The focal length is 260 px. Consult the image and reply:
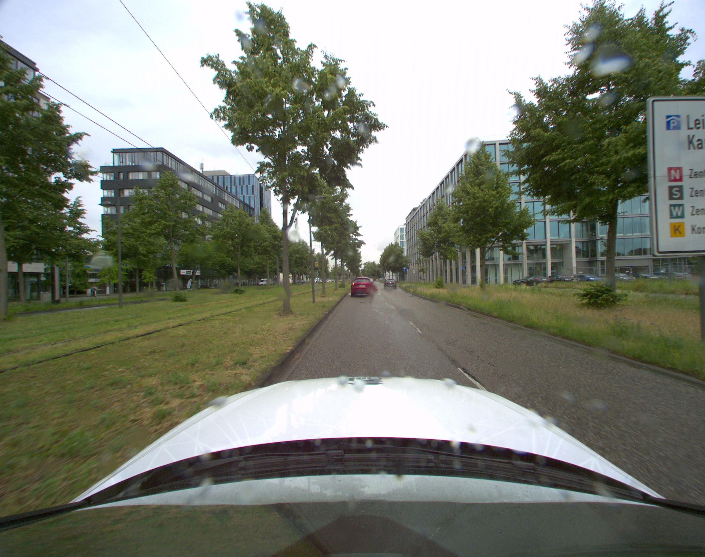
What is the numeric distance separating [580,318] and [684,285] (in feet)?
48.4

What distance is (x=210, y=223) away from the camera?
2819cm

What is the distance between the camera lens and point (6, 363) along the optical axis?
481 centimetres

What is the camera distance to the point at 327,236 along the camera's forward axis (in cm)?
1777

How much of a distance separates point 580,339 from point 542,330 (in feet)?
3.94

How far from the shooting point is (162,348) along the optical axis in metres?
5.74

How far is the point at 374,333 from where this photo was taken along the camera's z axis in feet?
24.0

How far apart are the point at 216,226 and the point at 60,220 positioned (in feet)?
37.1

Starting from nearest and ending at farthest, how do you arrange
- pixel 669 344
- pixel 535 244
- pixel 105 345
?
pixel 669 344 < pixel 105 345 < pixel 535 244

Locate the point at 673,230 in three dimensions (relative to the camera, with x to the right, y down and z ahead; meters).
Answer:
(6.08, -0.89, 5.08)

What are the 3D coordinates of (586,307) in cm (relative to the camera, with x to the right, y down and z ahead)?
(799, 106, 922)

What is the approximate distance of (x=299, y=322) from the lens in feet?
26.8

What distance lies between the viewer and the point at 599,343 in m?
5.51

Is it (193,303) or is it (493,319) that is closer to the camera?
(493,319)

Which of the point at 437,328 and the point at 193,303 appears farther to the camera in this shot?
the point at 193,303

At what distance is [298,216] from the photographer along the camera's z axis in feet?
32.8

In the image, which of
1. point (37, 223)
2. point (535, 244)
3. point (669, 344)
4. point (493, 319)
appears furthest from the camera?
point (535, 244)

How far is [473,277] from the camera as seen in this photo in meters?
52.8

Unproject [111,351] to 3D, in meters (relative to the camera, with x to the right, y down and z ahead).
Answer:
(-5.23, 1.56, 5.62)

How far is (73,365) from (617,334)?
1064 centimetres

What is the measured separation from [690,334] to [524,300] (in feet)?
24.1

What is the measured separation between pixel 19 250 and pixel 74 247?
9.60 ft

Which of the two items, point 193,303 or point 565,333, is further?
point 193,303
